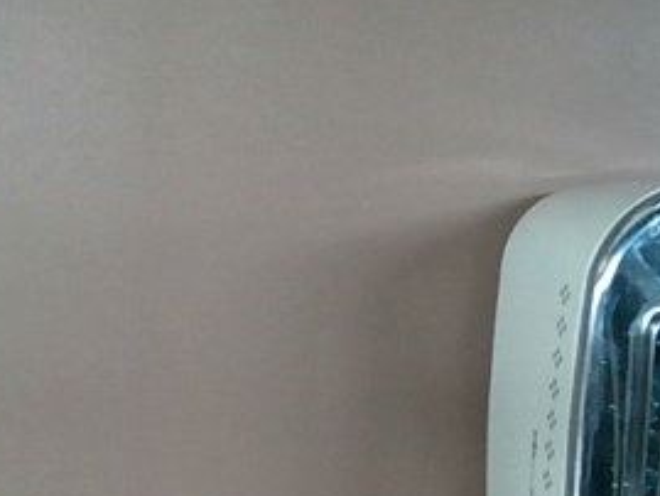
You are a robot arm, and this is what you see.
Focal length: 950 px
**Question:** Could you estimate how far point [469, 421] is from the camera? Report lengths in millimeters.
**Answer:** Around 542 mm.

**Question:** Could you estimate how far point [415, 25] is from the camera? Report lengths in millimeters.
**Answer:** Around 531 mm.

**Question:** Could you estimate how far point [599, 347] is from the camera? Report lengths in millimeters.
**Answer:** Around 365 mm.

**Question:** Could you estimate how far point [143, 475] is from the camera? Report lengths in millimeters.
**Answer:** Around 535 mm.

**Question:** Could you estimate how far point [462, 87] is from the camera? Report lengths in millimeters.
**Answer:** Around 534 mm.

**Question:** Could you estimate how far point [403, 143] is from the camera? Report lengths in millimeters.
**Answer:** Around 533 mm.

